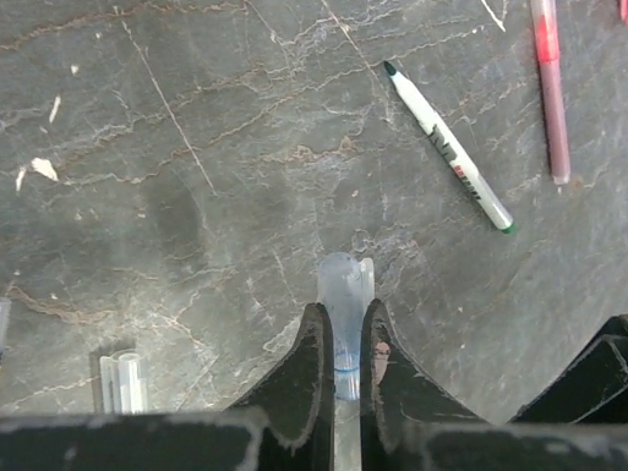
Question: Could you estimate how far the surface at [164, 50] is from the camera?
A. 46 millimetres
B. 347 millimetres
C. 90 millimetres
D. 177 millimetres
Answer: D

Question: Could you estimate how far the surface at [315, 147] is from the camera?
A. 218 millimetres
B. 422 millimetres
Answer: A

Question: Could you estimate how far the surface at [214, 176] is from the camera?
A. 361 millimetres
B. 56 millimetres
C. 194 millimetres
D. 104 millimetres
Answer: C

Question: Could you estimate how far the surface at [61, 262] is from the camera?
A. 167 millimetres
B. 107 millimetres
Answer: A

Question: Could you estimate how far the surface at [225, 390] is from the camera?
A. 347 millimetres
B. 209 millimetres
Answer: B

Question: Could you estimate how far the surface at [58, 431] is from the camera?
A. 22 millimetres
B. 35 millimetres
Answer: B

